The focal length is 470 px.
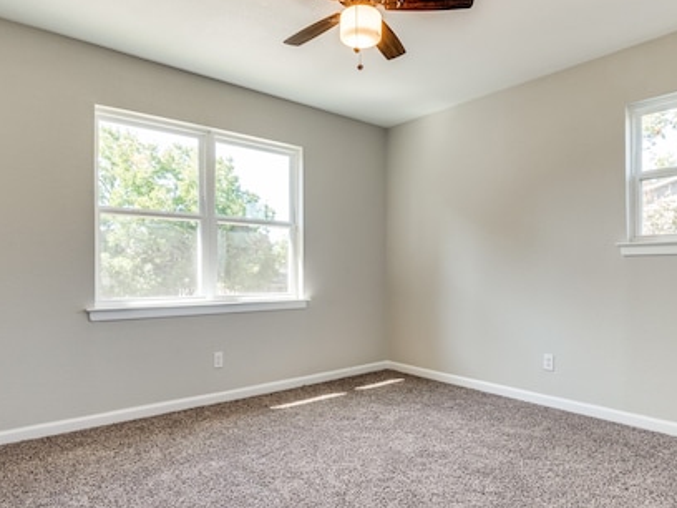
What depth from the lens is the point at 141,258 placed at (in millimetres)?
3443

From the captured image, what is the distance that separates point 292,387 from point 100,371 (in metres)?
1.59

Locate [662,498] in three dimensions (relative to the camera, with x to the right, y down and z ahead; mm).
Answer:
(1499, 1132, 2086)

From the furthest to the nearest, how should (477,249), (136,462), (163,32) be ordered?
(477,249) > (163,32) > (136,462)

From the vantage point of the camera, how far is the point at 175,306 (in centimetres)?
349

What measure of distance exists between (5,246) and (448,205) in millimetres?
3393

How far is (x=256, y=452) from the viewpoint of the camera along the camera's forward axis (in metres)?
2.71

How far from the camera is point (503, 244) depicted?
12.8 ft

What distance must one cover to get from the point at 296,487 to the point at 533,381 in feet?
7.33

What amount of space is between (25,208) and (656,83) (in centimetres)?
408

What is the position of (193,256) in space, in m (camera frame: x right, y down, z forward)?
(-1.13, 0.03, 3.71)

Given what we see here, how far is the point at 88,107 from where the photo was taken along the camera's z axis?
322 cm

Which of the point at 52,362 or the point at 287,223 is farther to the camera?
the point at 287,223

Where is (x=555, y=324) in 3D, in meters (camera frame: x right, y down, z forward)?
(1.66, 0.54, 3.52)

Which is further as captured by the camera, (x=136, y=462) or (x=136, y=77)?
(x=136, y=77)

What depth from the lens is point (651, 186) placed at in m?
3.13

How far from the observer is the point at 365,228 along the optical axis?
4783 millimetres

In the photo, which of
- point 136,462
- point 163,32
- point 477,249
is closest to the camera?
point 136,462

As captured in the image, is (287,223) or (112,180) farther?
(287,223)

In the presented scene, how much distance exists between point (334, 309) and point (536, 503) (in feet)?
8.77

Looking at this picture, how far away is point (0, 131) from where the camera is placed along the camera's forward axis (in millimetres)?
2900

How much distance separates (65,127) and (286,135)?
1729 millimetres

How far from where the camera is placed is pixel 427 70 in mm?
3548
